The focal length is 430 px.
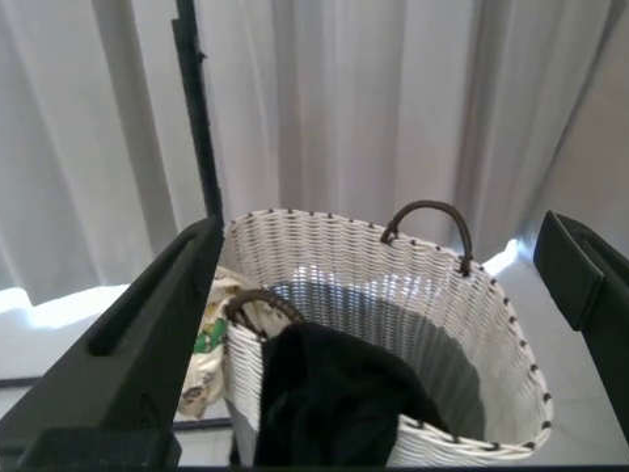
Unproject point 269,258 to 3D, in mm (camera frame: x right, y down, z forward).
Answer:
(-78, 40, 754)

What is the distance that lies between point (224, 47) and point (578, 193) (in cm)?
98.7

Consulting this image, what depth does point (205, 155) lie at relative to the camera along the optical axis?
621 mm

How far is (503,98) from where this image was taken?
3.634ft

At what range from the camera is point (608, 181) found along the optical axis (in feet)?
3.349

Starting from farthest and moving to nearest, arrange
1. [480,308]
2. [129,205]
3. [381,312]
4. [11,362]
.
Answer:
[129,205], [11,362], [381,312], [480,308]

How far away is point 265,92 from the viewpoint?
1.017m

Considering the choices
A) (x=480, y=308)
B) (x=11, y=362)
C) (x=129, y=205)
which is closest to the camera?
(x=480, y=308)

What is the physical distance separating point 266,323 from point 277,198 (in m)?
0.735

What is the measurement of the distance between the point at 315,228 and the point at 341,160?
50.2 cm

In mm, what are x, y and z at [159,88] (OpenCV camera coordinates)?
(-359, -343, 1012)

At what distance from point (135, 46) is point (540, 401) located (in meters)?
1.039

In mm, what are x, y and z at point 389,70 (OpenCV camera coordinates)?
(190, -417, 1053)

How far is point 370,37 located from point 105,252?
922mm

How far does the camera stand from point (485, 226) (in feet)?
4.391

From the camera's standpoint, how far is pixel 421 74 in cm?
105.5

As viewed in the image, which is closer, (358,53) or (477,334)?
(477,334)

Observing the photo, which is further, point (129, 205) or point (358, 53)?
point (129, 205)

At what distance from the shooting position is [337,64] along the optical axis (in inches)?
40.74

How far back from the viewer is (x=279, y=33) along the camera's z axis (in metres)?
0.959

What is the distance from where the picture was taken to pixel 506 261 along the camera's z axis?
4.255ft

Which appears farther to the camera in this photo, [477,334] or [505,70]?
[505,70]

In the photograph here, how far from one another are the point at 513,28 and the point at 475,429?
94.9 cm
